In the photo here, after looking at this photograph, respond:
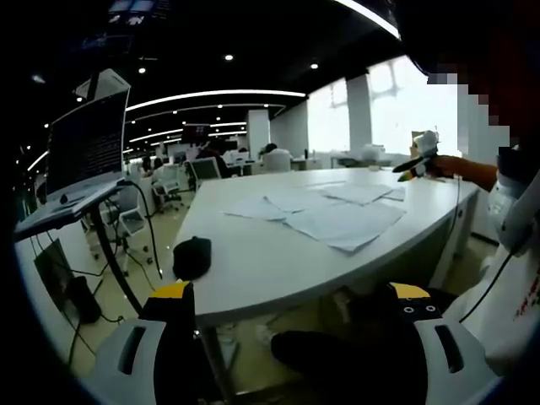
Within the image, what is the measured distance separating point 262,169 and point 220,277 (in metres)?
3.106

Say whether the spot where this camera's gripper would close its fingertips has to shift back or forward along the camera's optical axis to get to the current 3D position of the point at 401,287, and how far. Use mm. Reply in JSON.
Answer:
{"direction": "back", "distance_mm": 40}

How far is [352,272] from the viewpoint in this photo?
221 millimetres

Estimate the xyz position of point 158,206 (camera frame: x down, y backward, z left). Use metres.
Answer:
(0.064, -3.081, 2.757)

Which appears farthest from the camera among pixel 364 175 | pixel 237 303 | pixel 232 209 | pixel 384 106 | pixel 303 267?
pixel 384 106

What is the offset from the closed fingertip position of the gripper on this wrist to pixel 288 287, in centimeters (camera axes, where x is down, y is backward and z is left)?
(5.1, -7.5, -0.4)

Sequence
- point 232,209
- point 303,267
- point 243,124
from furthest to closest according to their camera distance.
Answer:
point 243,124 > point 232,209 > point 303,267

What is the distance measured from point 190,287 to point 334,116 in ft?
14.689

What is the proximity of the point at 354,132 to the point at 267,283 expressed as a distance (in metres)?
3.737

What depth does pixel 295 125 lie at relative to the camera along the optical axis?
18.202ft

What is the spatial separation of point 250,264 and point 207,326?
0.114 meters

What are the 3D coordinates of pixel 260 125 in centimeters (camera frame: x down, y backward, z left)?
(-271.5, -574.2, 93.2)

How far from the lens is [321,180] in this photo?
3.011 feet

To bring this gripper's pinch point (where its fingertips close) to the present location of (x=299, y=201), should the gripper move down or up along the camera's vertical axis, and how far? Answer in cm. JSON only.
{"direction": "up", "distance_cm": 5.7}

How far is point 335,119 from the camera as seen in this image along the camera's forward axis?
12.556 ft

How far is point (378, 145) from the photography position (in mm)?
2572

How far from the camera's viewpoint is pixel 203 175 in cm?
227.1

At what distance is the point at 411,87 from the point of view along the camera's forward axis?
184.2 centimetres

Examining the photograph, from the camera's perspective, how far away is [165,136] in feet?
15.977

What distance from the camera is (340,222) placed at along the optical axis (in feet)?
1.264

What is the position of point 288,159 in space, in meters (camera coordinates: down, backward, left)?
(-0.776, -3.066, -0.034)

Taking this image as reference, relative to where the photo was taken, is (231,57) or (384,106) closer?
(231,57)

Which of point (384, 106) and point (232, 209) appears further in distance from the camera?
point (384, 106)

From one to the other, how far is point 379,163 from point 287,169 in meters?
1.583

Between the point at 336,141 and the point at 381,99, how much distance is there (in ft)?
5.351

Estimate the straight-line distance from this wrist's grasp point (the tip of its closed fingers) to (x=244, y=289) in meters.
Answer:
0.102
